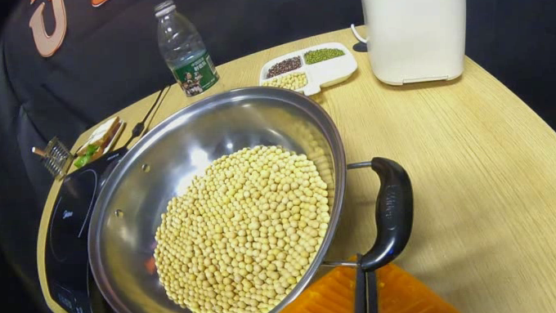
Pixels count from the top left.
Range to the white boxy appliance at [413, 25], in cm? Approx. 21.7 centimeters.
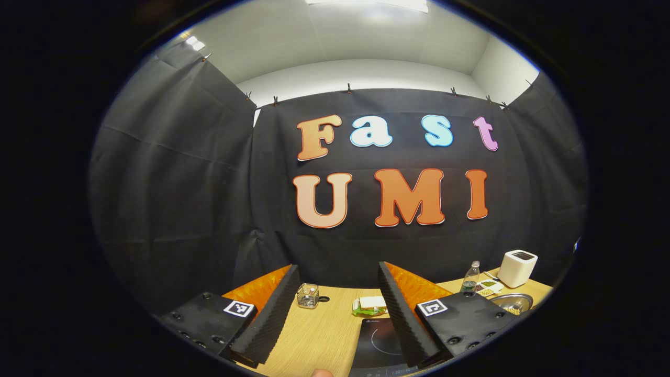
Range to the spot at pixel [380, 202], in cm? Approx. 80.3 centimeters.
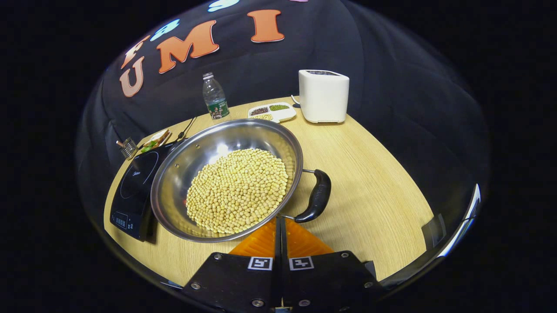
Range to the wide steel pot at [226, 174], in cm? Approx. 24.2 centimeters.
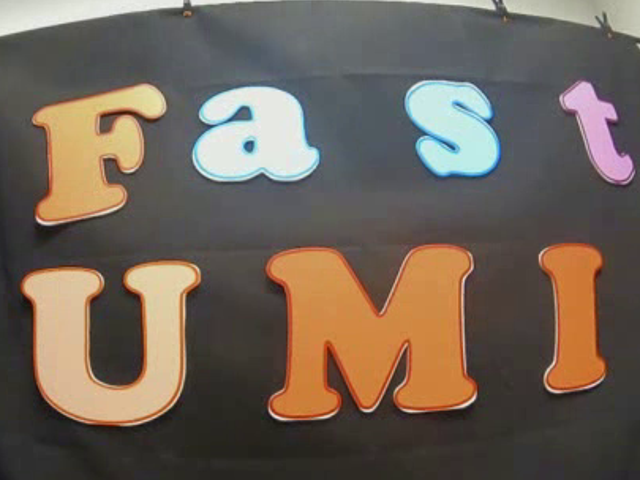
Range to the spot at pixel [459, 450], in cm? Approx. 79.4 centimeters.
